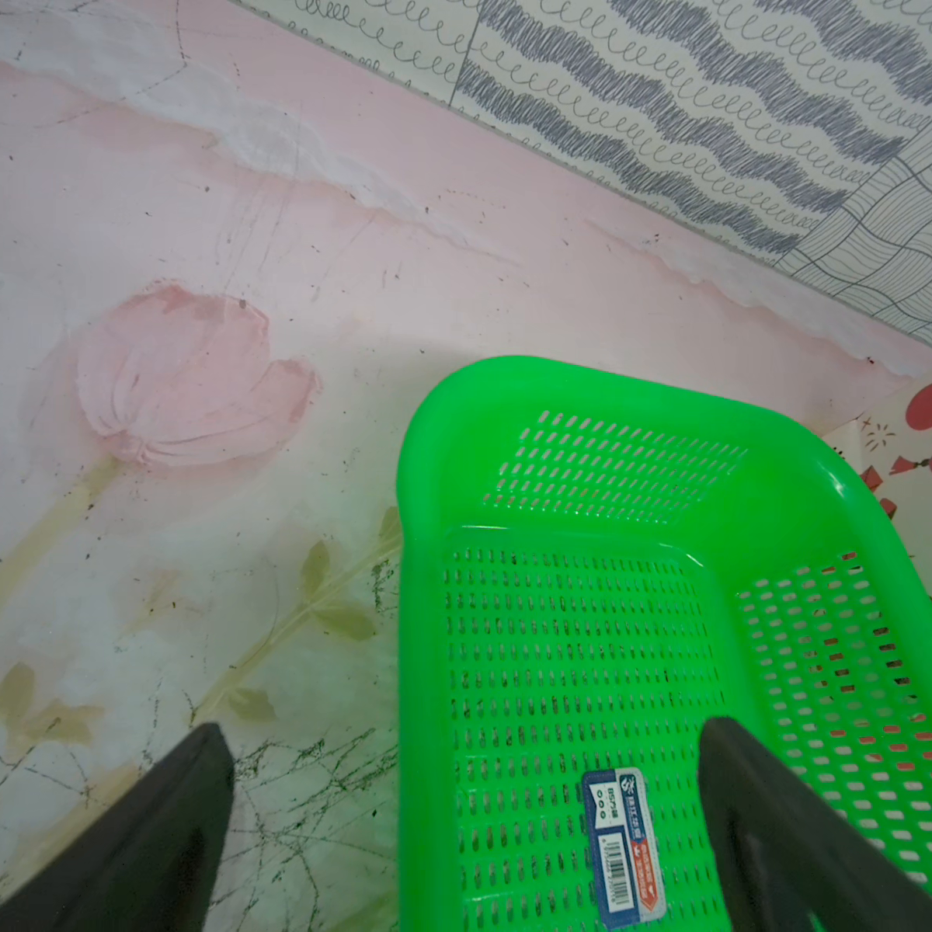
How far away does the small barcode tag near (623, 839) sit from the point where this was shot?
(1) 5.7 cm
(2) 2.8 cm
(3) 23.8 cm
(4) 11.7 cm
3
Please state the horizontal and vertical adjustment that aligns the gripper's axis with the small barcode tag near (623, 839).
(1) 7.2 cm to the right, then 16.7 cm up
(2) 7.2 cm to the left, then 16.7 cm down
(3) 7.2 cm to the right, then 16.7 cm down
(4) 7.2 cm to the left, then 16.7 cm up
3
